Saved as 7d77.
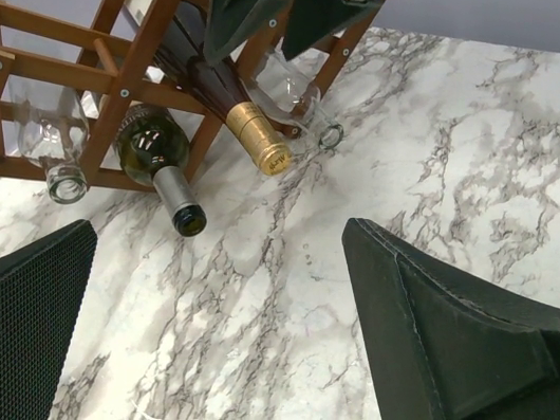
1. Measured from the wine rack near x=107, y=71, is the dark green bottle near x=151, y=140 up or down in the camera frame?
down
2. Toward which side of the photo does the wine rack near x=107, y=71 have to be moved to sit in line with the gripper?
right
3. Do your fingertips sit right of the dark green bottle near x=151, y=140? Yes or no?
Yes.
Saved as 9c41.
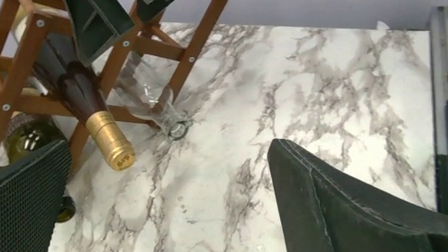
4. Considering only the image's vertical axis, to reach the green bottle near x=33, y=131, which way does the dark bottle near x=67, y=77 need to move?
down
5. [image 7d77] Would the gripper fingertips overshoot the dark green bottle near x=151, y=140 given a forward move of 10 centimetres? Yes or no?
No.
